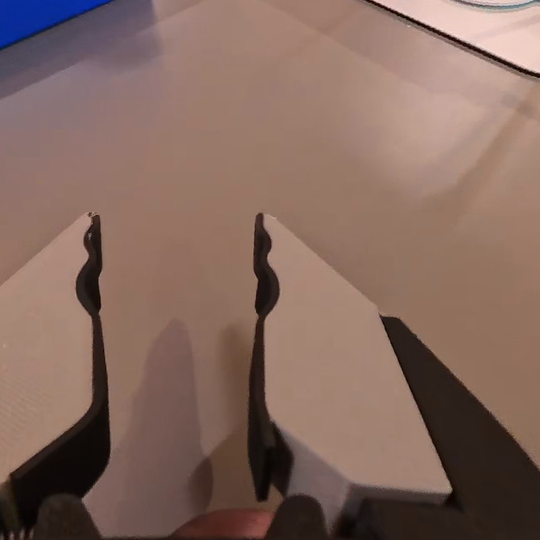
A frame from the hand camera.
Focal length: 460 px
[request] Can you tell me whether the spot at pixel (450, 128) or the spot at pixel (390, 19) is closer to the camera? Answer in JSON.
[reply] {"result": "spot at pixel (450, 128)"}
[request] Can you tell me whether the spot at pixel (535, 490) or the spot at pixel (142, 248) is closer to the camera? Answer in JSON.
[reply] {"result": "spot at pixel (535, 490)"}
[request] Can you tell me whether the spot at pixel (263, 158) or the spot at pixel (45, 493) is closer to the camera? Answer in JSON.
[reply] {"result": "spot at pixel (45, 493)"}
